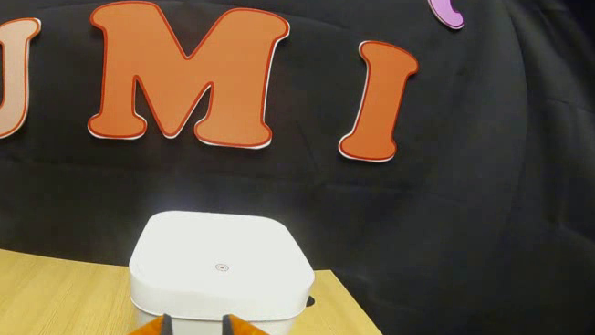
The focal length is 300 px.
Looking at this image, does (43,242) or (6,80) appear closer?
(6,80)

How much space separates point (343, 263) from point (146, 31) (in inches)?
30.60

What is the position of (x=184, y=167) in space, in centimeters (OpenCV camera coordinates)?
(-21.2, -0.1, 52.8)

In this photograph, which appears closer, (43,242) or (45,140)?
(45,140)

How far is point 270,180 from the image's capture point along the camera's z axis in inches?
23.72

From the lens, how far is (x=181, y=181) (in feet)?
1.758

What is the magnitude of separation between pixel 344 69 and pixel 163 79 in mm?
350

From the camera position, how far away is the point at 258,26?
1.569ft

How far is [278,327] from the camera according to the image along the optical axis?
0.875 ft

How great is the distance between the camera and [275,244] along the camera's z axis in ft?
1.183

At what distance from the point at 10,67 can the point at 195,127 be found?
405 millimetres

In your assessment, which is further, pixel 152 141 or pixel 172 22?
pixel 152 141

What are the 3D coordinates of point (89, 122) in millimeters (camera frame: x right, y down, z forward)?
(-363, -103, 427)

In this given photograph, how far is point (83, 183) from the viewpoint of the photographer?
468 millimetres

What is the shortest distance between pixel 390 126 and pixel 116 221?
0.653 m

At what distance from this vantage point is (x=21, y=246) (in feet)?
1.497

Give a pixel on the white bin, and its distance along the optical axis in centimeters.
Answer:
(222, 277), 25.5 centimeters

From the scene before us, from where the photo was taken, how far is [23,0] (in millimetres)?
282
